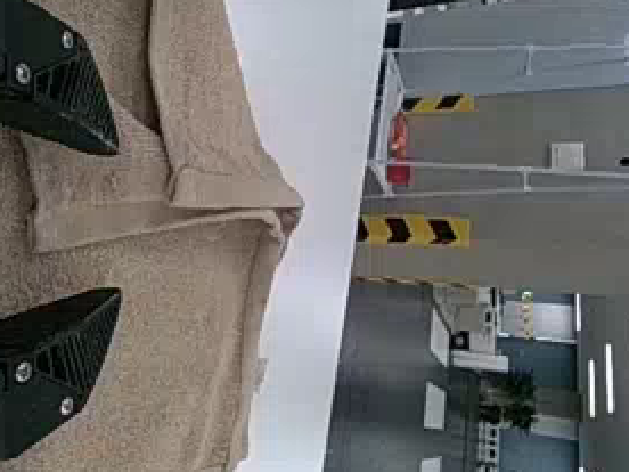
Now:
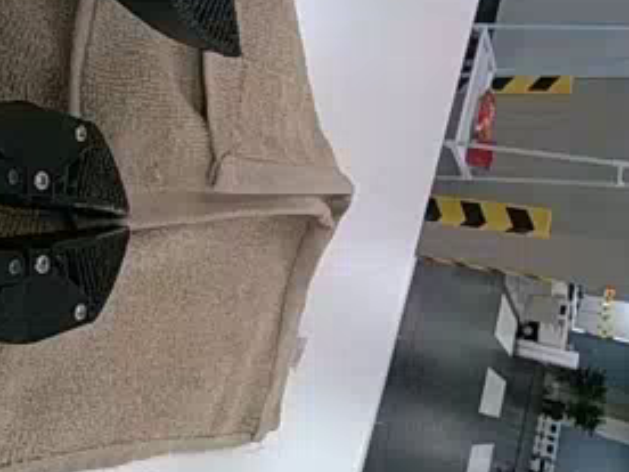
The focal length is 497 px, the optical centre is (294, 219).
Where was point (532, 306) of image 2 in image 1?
[460, 317]
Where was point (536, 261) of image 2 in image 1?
[460, 268]
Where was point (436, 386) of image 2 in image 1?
[380, 406]
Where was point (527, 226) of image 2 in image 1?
[449, 236]
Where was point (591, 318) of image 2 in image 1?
[514, 321]
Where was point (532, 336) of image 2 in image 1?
[463, 345]
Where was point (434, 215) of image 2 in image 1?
[362, 234]
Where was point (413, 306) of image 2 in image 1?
[350, 328]
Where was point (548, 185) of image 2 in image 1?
[463, 196]
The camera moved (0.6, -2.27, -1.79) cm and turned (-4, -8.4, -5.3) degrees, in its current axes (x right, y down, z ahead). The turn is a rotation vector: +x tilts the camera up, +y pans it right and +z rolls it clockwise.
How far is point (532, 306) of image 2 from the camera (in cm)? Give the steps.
Same point in image 1: (460, 317)
Lens distortion: small
Corrected for the turn = (460, 317) rotated by (4, 8.4, 5.3) degrees = (534, 305)
Disparity in x = 534 - 532 = 2 px, too small to triangulate
Estimated depth ≈ 786.1 cm
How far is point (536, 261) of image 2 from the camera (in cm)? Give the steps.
Same point in image 1: (460, 268)
Lens distortion: small
Corrected for the turn = (460, 268) rotated by (4, 8.4, 5.3) degrees = (540, 255)
Disparity in y = 255 - 261 = -6 px, too small to triangulate
Estimated depth ≈ 231.5 cm
